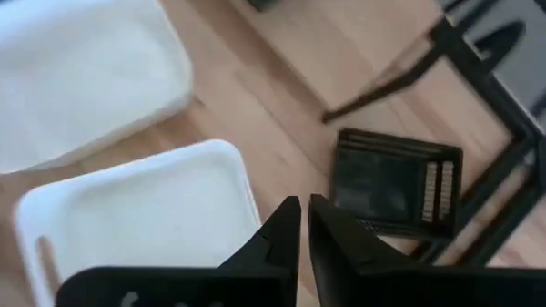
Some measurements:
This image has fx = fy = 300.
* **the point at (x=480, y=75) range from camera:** 39.9 cm
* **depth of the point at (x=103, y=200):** 32.6 cm
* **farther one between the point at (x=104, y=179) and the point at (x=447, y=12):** The point at (x=447, y=12)
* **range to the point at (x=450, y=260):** 38.8 cm
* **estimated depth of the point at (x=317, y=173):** 36.7 cm
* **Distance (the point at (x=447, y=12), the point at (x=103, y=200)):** 48.4 cm
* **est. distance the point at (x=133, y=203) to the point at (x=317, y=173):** 21.8 cm
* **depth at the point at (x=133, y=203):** 33.1 cm
